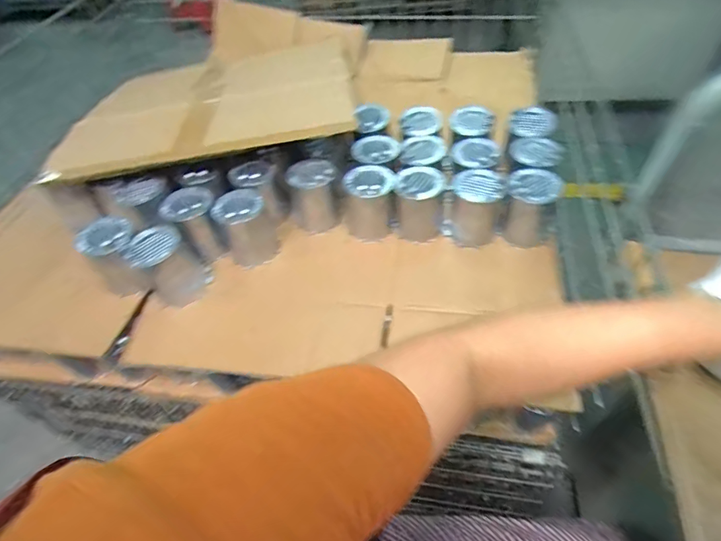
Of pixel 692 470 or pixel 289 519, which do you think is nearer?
pixel 289 519

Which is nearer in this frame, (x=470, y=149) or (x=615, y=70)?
(x=470, y=149)

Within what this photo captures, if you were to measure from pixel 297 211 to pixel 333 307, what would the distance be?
10.03 inches

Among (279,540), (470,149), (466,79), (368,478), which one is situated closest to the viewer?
(279,540)

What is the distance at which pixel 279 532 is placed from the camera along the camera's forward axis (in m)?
0.163

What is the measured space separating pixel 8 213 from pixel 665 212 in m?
1.153

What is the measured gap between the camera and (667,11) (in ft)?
5.011

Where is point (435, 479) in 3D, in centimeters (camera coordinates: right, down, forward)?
(16.3, 45.4, 90.8)

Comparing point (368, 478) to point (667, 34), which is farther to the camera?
point (667, 34)

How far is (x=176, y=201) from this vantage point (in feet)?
2.564

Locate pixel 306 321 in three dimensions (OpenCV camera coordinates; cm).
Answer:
(-8.6, 8.3, 69.1)

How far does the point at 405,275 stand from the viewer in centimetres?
76.5

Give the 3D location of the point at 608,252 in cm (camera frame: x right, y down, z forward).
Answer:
(33.9, -2.5, 56.0)

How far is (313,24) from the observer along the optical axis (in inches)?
46.47

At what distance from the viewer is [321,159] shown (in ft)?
2.615

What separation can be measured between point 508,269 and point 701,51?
1642mm

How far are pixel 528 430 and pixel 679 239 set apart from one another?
14.49 inches

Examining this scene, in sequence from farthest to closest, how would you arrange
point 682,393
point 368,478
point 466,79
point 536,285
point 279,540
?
1. point 466,79
2. point 536,285
3. point 682,393
4. point 368,478
5. point 279,540

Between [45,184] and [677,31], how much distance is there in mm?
2095

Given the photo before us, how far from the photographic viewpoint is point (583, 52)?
5.505ft

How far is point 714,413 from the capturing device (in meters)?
0.413

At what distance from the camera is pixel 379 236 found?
81.8 cm

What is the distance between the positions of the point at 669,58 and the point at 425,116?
1.457m
